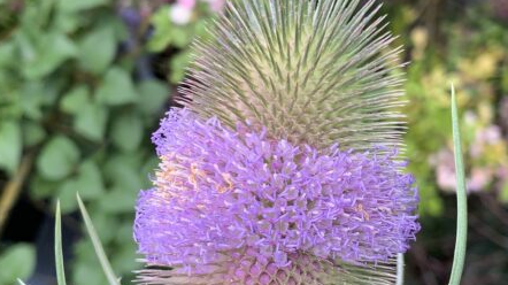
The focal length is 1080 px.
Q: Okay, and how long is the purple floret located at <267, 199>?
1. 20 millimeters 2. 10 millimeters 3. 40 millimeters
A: 3
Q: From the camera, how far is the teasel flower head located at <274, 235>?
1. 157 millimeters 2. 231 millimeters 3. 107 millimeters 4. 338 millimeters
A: 1
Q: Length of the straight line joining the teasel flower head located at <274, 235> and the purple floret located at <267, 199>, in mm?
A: 5 millimeters
